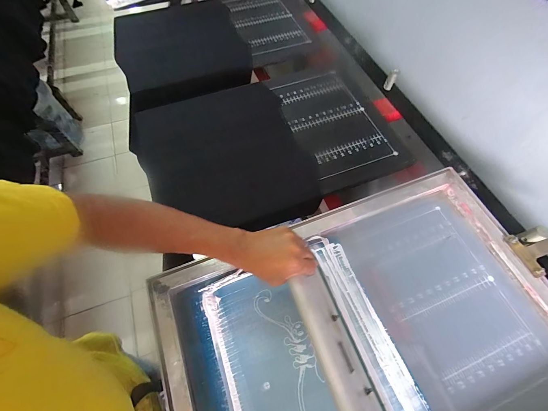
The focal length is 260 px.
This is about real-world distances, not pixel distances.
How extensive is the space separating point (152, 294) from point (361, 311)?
0.368 m

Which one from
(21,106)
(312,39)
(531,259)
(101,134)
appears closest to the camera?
(531,259)

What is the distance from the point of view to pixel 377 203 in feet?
1.741

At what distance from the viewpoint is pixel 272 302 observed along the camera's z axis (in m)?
0.473

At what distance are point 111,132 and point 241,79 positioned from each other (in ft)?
4.506

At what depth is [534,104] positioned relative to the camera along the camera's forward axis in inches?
19.53

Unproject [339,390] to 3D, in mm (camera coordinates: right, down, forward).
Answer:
(85, 240, 336)

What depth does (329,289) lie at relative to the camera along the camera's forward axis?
0.465 meters

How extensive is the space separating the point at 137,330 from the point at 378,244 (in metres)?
1.200

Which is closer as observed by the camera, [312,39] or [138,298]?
[312,39]

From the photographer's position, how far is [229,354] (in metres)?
0.433

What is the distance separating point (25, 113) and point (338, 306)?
1362 millimetres

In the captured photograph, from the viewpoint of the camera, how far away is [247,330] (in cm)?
45.0

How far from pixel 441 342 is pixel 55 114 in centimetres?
194.3

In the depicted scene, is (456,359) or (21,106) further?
(21,106)

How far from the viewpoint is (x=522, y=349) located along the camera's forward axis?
0.430 metres

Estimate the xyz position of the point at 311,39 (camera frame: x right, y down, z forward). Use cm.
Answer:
(12.2, -53.7, 86.3)

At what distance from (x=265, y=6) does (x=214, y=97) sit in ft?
1.464

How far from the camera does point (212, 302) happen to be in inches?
18.61

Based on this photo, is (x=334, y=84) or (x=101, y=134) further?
(x=101, y=134)

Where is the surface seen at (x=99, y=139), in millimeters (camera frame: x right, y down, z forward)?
(-1103, -412, 1702)

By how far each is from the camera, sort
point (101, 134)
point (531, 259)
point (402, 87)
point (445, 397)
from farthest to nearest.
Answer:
point (101, 134) → point (402, 87) → point (531, 259) → point (445, 397)

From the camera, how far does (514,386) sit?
15.92 inches
